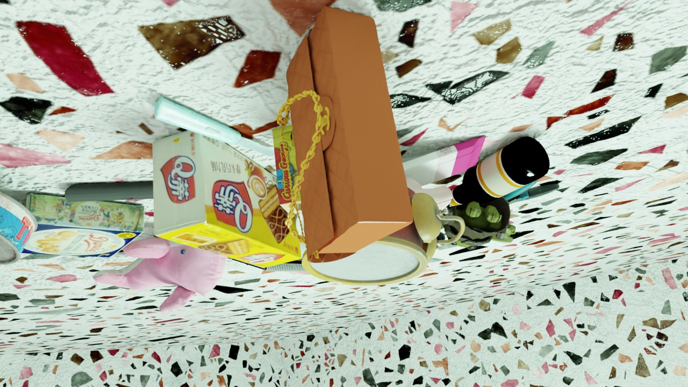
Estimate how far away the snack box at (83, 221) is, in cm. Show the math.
Endpoints: (26, 205), (144, 212)
True size ≈ 16.6 cm
Size in pixels = √((144 − 26)² + (212 − 205)²) = 118 px
Focal length ≈ 490 px
Depth = focal length × true size / size in pixels = 490 × 16.6 / 118 = 68.9 cm
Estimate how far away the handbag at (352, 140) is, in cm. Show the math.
Endpoints: (328, 6), (357, 251)
True size ≈ 19.6 cm
Size in pixels = √((357 − 328)² + (251 − 6)²) = 247 px
Depth = focal length × true size / size in pixels = 490 × 19.6 / 247 = 38.9 cm
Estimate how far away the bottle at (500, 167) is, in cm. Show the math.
Endpoints: (450, 205), (544, 148)
True size ≈ 15.8 cm
Size in pixels = √((544 − 450)² + (205 − 148)²) = 110 px
Depth = focal length × true size / size in pixels = 490 × 15.8 / 110 = 70.4 cm
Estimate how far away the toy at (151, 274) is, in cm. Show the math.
Endpoints: (94, 279), (226, 260)
True size ≈ 22.2 cm
Size in pixels = √((226 − 94)² + (279 − 260)²) = 133 px
Depth = focal length × true size / size in pixels = 490 × 22.2 / 133 = 81.8 cm
